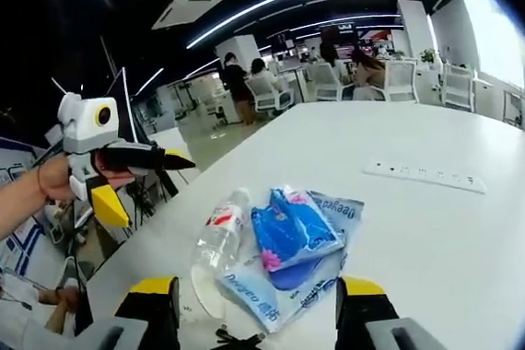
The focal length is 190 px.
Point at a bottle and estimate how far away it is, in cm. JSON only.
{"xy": [217, 246], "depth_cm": 25.5}
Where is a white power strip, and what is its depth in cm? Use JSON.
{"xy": [407, 174], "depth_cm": 29.0}
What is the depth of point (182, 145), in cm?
187.7
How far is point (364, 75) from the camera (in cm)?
177.9
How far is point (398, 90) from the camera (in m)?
1.406
